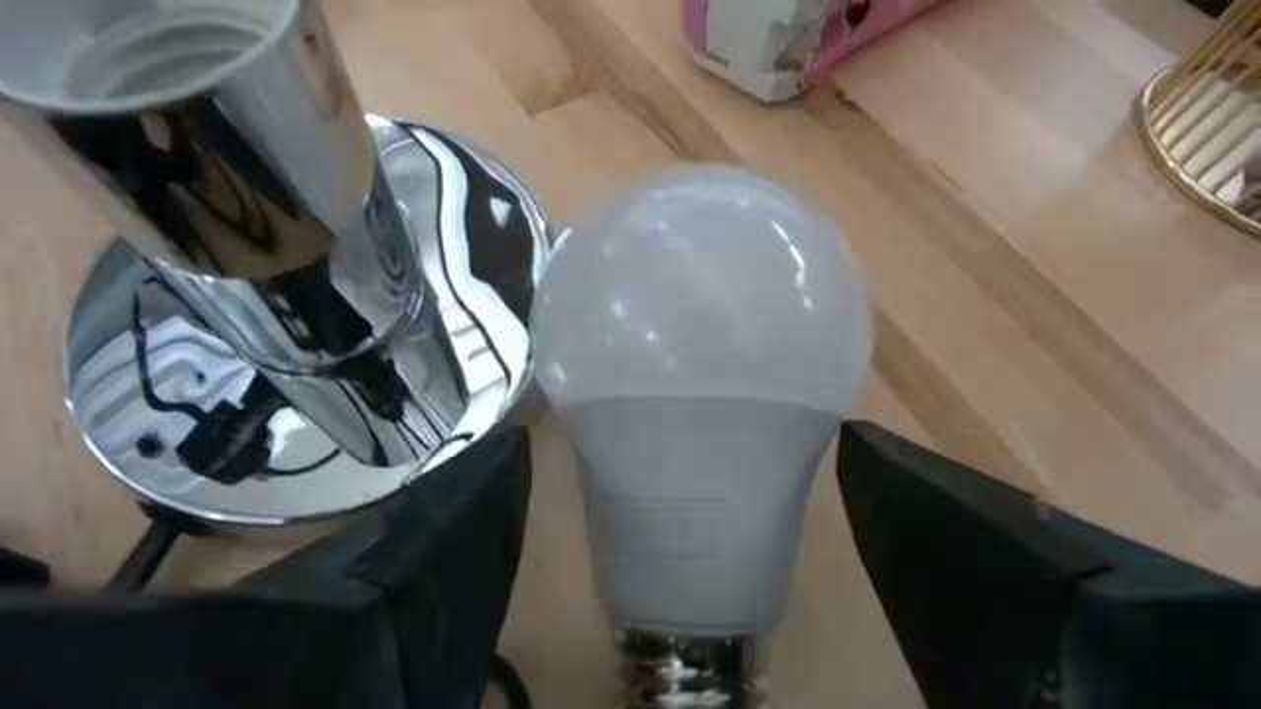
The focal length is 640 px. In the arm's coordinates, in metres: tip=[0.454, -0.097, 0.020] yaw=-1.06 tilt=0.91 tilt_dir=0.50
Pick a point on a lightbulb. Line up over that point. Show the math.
Lightbulb: at (702, 337)
Going straight down, the gripper lands at: (693, 460)
Error right in the picture ≈ 0.000 m
Error up in the picture ≈ 0.009 m
Picture right, in the arm's axes = (cos(yaw), sin(yaw)) = (cos(-1.06), sin(-1.06)) = (0.489, -0.872)
Picture up, in the arm's axes = (-sin(yaw), cos(yaw)) = (0.872, 0.489)
Move = error right * picture right + error up * picture up = 0.000 * (0.489, -0.872) + 0.009 * (0.872, 0.489) = (0.008, 0.004) m
Goal = tip + move = (0.454, -0.097) + (0.008, 0.004) = (0.462, -0.093) m
Length of the move = sqrt(0.008^2 + 0.004^2) = 0.009 m
Lined up before the move (within 0.02 m)? 0.009 < 0.02, so yes
